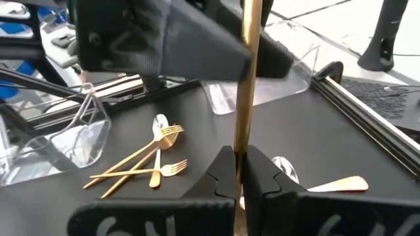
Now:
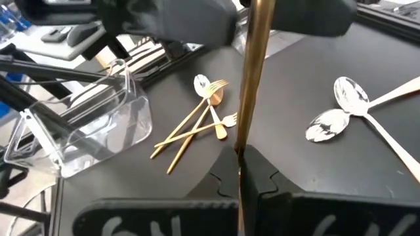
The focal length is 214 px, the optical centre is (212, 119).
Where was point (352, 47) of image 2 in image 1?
[309, 124]
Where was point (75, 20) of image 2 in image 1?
moved
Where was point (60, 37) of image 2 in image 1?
[65, 44]
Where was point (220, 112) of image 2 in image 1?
[165, 158]
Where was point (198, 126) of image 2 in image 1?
[138, 168]
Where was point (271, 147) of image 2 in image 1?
hidden
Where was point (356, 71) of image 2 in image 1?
[303, 152]
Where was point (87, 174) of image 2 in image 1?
[23, 187]
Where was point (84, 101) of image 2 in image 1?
[55, 111]
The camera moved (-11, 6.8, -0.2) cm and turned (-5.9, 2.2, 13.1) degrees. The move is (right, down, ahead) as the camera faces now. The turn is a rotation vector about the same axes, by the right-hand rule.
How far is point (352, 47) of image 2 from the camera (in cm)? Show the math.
Same point in image 1: (309, 124)
Lens distortion: small
Corrected for the turn = (309, 124) rotated by (5.9, -2.2, -13.1) degrees = (296, 81)
Disparity in x = 296 - 352 = -56 px
Pixels from centre = 296 - 212 = 84 px
Depth = (focal length × move right - pixels from centre × move ahead) / disparity = (214 × (-11) - 84 × (-0.2)) / (-56) = (-2354 - (-16.8)) / (-56) = -2337.2 / (-56) = 41.7 cm
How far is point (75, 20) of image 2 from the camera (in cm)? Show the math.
Same point in image 1: it moved, so can't triangulate
Depth by eye ≈ 11.9 cm
